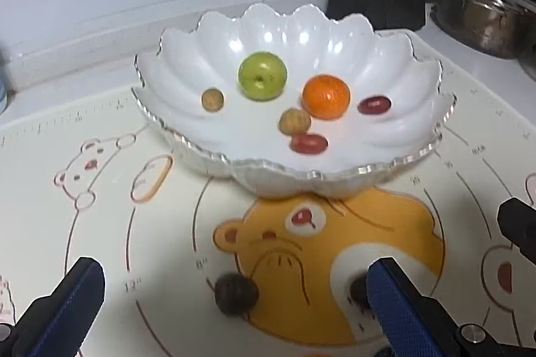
Q: If the camera can't move and both are equally far away, which of the green apple or the blueberry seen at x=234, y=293 would need a more telephoto setting to fill the picture?
(A) the green apple
(B) the blueberry
A: (B)
Q: If the camera's view of one object were obstructed by the other after lining them up, which would be getting obstructed, the green apple or the blueberry?
(A) the green apple
(B) the blueberry
A: (A)
Q: Which one would leave more free room on a small plate if set down on it, the blueberry or the green apple?
(A) the green apple
(B) the blueberry
A: (B)
Q: Printing this photo line by line beginning at the top, would the green apple start printing earlier than the blueberry?
(A) yes
(B) no
A: (A)
Q: If the image were displayed upside down on a monitor, which of the blueberry or the green apple would a viewer see further down the screen?
(A) the green apple
(B) the blueberry
A: (A)
Q: Stretching a string straight from the camera to each, which of the blueberry or the green apple needs more string?
(A) the green apple
(B) the blueberry
A: (A)
